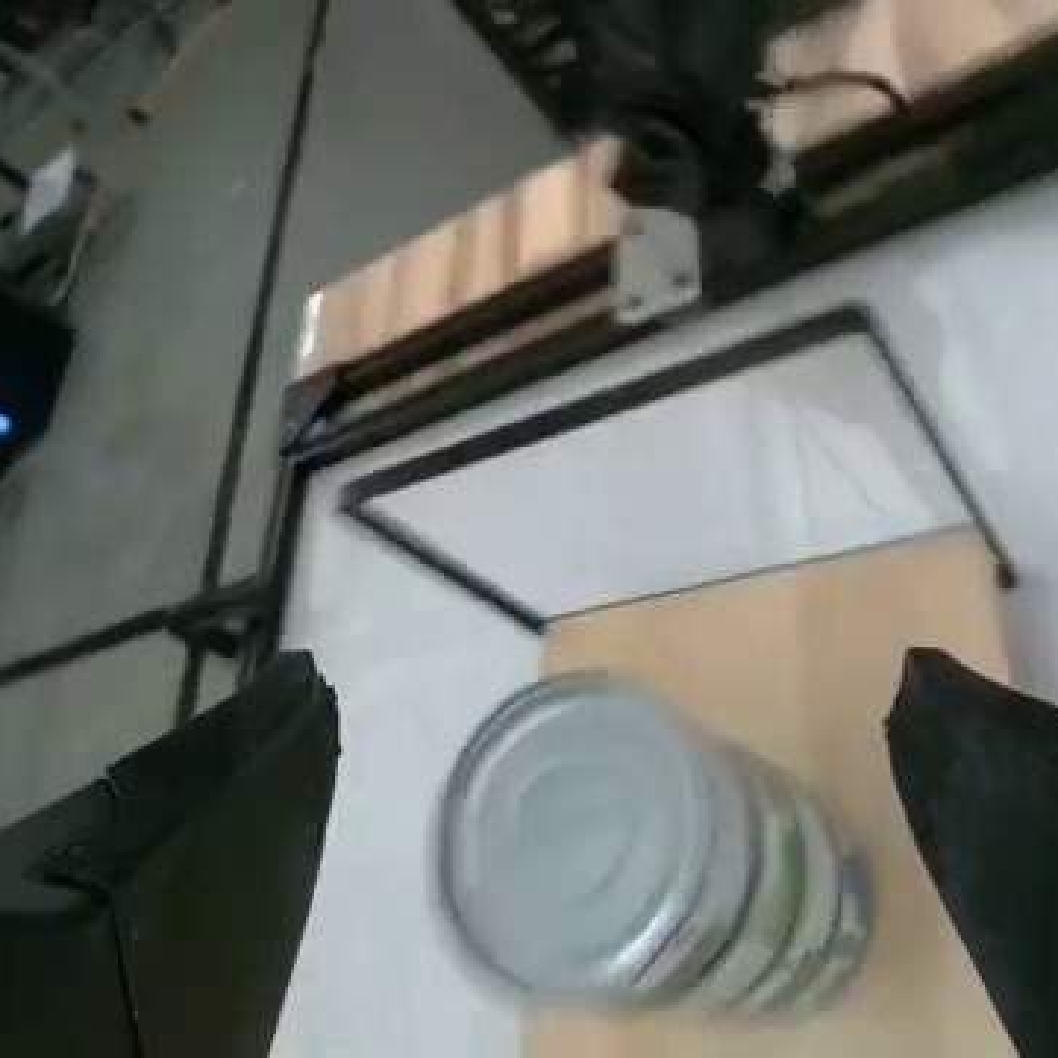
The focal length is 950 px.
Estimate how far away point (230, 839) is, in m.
0.075
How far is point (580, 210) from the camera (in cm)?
61.3
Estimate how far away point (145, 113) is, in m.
4.458
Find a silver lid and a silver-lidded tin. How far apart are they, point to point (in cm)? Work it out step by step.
Silver lid: pixel (577, 818), depth ~ 26.2 cm
Silver-lidded tin: pixel (636, 862), depth ~ 24.5 cm
Gap across the image ~ 1.6 cm
Depth gap = 26.2 - 24.5 = 1.7 cm
Straight-line distance = sqrt(gap across the image**2 + depth gap**2) = sqrt(1.6**2 + 1.7**2) = 2.3 cm
